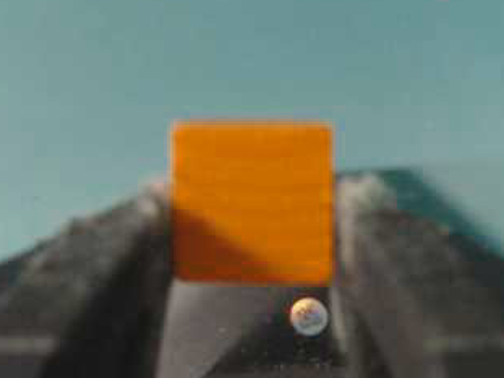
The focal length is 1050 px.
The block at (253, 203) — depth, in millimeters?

about 129 mm

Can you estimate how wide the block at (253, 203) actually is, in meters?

about 0.020 m

